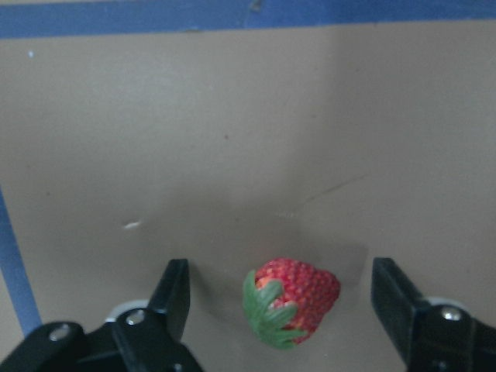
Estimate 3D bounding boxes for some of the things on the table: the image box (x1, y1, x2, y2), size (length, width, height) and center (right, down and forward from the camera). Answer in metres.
1. red toy strawberry: [243, 258, 340, 349], [0.035, 0.028, 0.020], [0.016, 0.043, 0.140] m

